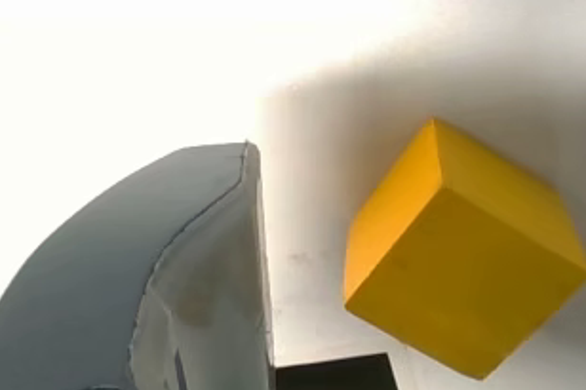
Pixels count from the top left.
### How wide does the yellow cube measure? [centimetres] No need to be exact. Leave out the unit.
5

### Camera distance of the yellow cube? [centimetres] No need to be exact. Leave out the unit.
16

